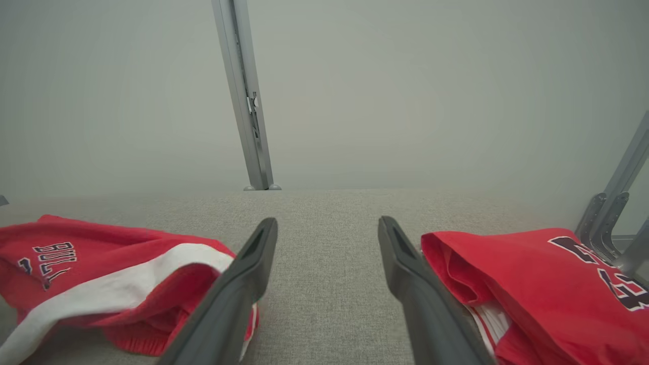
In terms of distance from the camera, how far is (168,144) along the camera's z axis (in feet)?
2.350

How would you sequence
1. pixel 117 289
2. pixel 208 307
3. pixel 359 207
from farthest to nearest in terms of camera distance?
1. pixel 359 207
2. pixel 117 289
3. pixel 208 307

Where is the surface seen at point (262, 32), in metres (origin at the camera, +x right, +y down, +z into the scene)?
(-0.142, -0.396, 0.575)

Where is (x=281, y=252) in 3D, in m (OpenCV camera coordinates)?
(-0.050, 0.058, 0.293)

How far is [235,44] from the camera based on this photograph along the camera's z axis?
59.1cm

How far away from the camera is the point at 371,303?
0.229m

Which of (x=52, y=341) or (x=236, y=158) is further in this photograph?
(x=236, y=158)

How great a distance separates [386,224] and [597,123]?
852 millimetres

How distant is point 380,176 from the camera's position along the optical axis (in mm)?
727

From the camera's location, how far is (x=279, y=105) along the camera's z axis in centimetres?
65.6

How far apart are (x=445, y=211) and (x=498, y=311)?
0.198 meters

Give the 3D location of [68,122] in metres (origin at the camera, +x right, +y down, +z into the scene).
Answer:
(-0.745, -0.234, 0.701)

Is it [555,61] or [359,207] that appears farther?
[555,61]

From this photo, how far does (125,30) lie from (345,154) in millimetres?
615

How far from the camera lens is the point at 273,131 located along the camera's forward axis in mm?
692

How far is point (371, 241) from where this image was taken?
309 mm

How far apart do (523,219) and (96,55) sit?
0.989m

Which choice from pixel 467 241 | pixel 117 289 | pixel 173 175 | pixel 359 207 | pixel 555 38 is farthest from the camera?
pixel 173 175

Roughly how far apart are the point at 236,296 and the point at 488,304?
21.6 centimetres

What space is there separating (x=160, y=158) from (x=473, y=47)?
87.2 centimetres

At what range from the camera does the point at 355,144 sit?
0.687m

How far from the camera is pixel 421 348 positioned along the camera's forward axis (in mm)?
65

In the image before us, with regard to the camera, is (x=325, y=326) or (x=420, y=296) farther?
(x=325, y=326)
